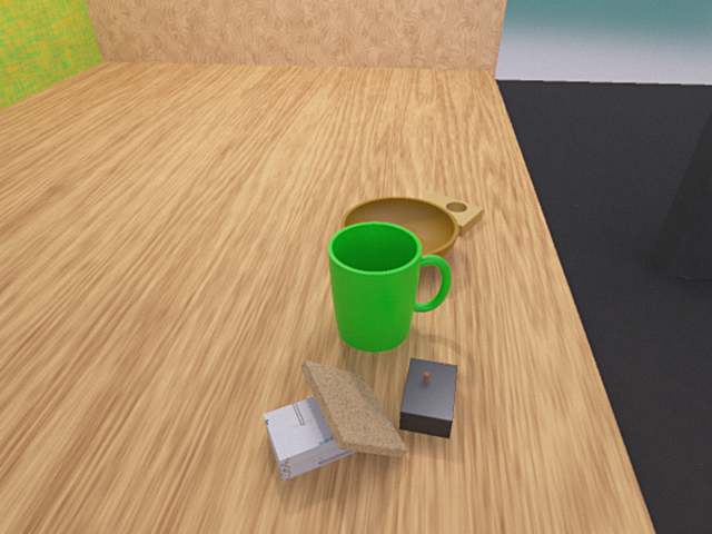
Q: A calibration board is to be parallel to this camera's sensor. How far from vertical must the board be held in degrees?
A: ~36°
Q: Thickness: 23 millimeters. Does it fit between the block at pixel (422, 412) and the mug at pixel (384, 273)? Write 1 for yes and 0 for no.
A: 1
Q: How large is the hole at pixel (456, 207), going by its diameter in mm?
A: ~30 millimeters
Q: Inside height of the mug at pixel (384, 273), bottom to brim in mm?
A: ~98 millimeters
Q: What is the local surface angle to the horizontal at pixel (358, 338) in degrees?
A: ~84°
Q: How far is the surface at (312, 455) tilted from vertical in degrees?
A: ~1°
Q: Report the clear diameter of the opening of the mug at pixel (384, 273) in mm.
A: ~81 millimeters
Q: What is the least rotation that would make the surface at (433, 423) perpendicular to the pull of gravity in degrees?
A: ~88°
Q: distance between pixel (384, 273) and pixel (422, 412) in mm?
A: ~120 millimeters
